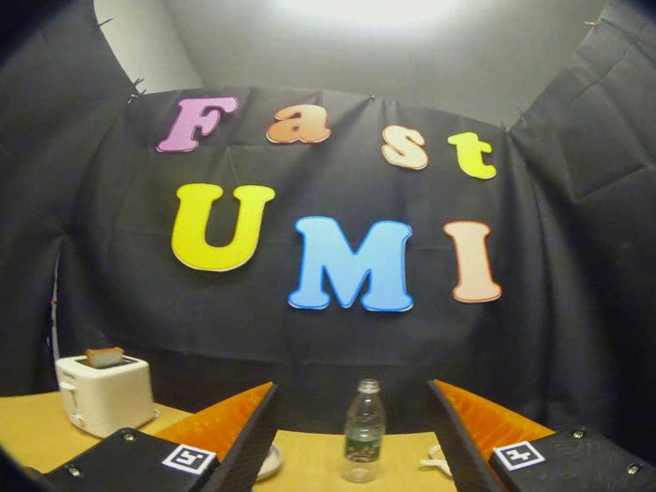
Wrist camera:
<question>Check whether the distance from the camera to the point at (264,232) exceeds 43 cm.
(A) Yes
(B) No</question>
<answer>(A)</answer>
<question>camera to the point at (314,464) distance pls
(A) 36.9 cm
(B) 6.9 cm
(C) 12.1 cm
(D) 21.1 cm</question>
<answer>(A)</answer>
<question>Depth estimate for the point at (157,319), please.
(A) 70.8 cm
(B) 119.2 cm
(C) 42.1 cm</question>
<answer>(A)</answer>
<question>Checking: how far is the point at (317,134) from the point at (395,225)?
(A) 32.6 cm
(B) 76.0 cm
(C) 49.7 cm
(D) 116.0 cm</question>
<answer>(C)</answer>
<question>The point at (264,232) from the point at (488,68), distance?
(A) 88.4 cm
(B) 157.9 cm
(C) 49.5 cm
(D) 282.0 cm</question>
<answer>(B)</answer>
<question>whether the point at (395,225) is farther from the viewer than the point at (317,134)
(A) No
(B) Yes</question>
<answer>(A)</answer>
<question>In this photo, does the point at (316,124) lie less than 53 cm from the point the shot was taken from?
(A) No
(B) Yes</question>
<answer>(A)</answer>
<question>the point at (488,68) further than 200 cm from cam
(A) Yes
(B) No</question>
<answer>(B)</answer>
